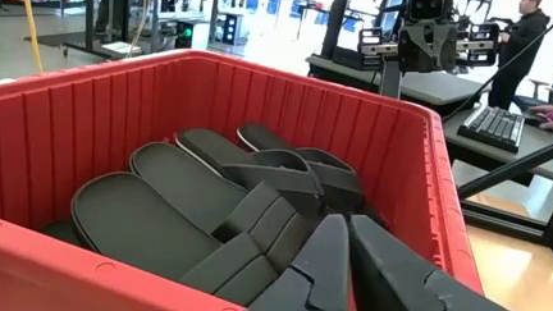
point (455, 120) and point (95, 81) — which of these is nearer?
point (95, 81)

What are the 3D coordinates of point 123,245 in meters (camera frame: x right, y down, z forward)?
(-0.135, 0.080, 0.380)

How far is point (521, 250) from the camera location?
0.701 meters

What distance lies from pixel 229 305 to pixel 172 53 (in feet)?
1.778

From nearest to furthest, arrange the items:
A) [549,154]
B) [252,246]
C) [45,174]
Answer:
[252,246] < [45,174] < [549,154]

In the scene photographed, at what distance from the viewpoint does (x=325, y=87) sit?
66.9 centimetres

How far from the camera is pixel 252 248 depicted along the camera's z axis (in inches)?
14.90

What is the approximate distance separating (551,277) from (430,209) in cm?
46.9

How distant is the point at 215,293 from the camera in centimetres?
33.0

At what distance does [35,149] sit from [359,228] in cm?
43.4

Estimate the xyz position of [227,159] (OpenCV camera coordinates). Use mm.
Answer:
(-62, 5, 543)

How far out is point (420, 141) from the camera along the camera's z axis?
551mm

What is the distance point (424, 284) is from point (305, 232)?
0.398 meters

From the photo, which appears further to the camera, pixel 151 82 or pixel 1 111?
pixel 151 82

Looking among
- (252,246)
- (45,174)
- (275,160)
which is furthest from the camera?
(275,160)

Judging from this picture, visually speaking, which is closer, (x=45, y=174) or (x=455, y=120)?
(x=45, y=174)

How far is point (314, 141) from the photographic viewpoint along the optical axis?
70.3 centimetres

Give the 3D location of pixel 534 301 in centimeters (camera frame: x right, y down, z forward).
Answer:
(37.6, 21.3, 57.2)

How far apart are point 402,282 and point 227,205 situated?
0.406 m

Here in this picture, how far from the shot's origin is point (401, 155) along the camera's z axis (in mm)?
645

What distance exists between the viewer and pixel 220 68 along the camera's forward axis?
71.1 centimetres

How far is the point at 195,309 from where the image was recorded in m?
0.179

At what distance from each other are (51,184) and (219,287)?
9.98 inches
